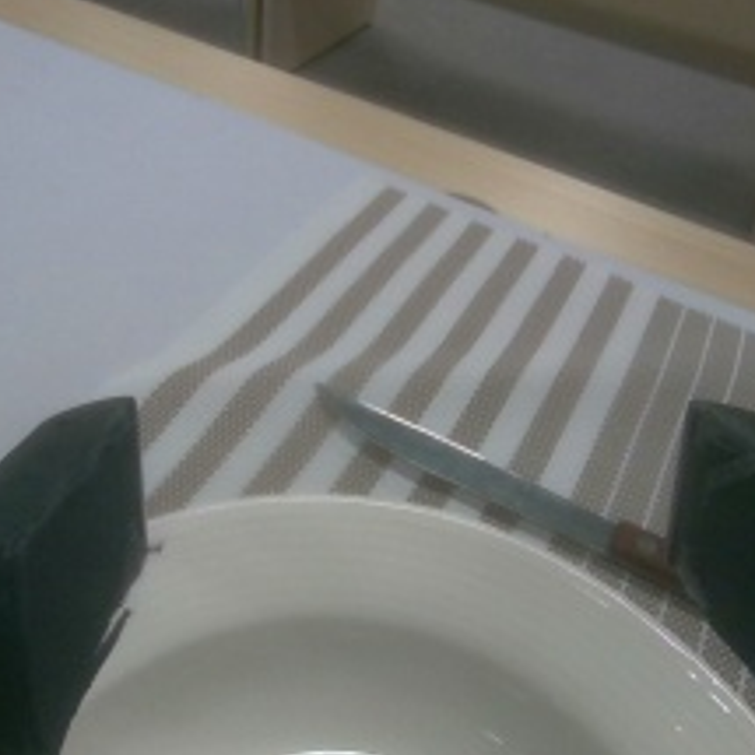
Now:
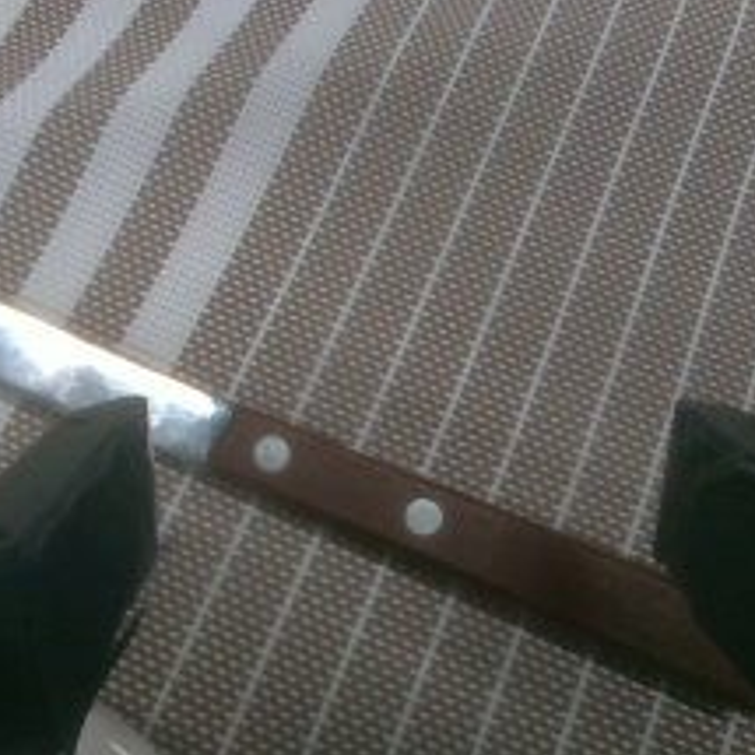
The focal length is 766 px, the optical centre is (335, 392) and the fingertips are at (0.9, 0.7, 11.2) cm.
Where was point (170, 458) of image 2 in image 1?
[581, 543]
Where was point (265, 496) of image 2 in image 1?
[641, 570]
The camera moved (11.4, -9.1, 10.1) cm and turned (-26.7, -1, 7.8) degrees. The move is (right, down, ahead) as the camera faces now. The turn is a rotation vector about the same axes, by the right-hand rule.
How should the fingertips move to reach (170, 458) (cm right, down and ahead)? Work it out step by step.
Same point in image 1: (581, 543)
Lens distortion: small
With the camera's turn undone = (581, 543) rotated by (26.7, 1, -7.8) degrees = (597, 142)
Disparity in x = 597 − 170 = 427 px
Pixels from centre = 597 − 335 = 262 px
Depth = (focal length × move right − pixels from centre × move ahead) ÷ disparity = (766 × 11.4 − 262 × 10.1) ÷ 427 = (8732.4 − 2646.2) ÷ 427 = 6086.2 ÷ 427 = 14.3 cm
Right of the camera = (x − centre x) × depth ÷ focal length = (170 − 335) × 14.3 ÷ 766 = -3.1 cm
Down from the camera = (y − centre y) × depth ÷ focal length = (458 − 392) × 14.3 ÷ 766 = 1.2 cm
Offset = (right, down, depth) − fingertips = (-3.1, 1.2, 14.3) − (0.9, 0.7, 11.2) = (-4.0, 0.5, 3.1) cm
Between the fingers? no
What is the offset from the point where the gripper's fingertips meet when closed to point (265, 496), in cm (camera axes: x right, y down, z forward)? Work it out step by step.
Same point in image 1: (641, 570)
Lens distortion: small
With the camera's turn undone = (641, 570) rotated by (26.7, 1, -7.8) degrees = (658, 162)
Disparity in x = 658 − 265 = 393 px
Pixels from centre = 658 − 335 = 323 px
Depth = (focal length × move right − pixels from centre × move ahead) ÷ disparity = (766 × 11.4 − 323 × 10.1) ÷ 393 = (8732.4 − 3262.3) ÷ 393 = 5470.1 ÷ 393 = 13.9 cm
Right of the camera = (x − centre x) × depth ÷ focal length = (265 − 335) × 13.9 ÷ 766 = -1.3 cm
Down from the camera = (y − centre y) × depth ÷ focal length = (496 − 392) × 13.9 ÷ 766 = 1.9 cm
Offset = (right, down, depth) − fingertips = (-1.3, 1.9, 13.9) − (0.9, 0.7, 11.2) = (-2.2, 1.2, 2.7) cm
Between the fingers? no
